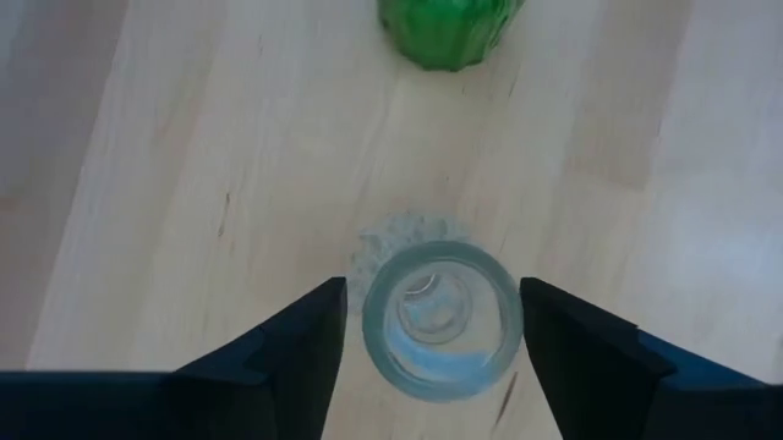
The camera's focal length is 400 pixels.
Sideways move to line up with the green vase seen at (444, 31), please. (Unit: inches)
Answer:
0.4 in to the right
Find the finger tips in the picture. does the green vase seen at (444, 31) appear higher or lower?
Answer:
higher
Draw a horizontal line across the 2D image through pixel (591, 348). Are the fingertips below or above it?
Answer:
above
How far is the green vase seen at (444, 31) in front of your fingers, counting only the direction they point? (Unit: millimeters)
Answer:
93 mm
